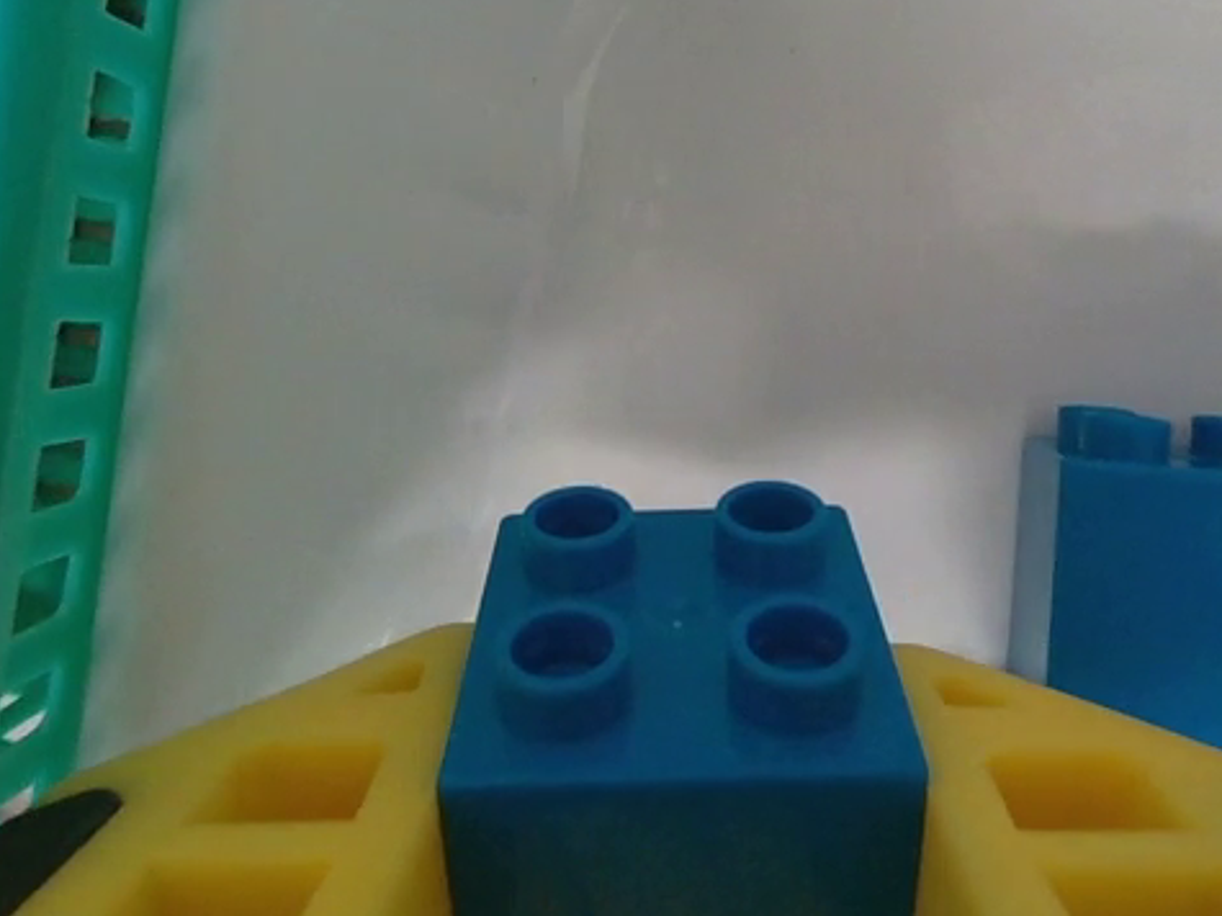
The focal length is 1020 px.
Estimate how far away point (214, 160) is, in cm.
14.3
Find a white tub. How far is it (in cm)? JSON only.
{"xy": [904, 160], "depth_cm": 14.0}
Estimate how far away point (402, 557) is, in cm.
14.2
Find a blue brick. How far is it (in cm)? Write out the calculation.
Position in the image: (685, 662)
Edges: (456, 707), (906, 707)
Size in pixels = 906 - 456 = 450 px
Actual size ≈ 3.1 cm
Distance = focal length · actual size / size in pixels = 1020 · 3.1 / 450 = 7.0 cm
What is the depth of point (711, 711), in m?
0.068
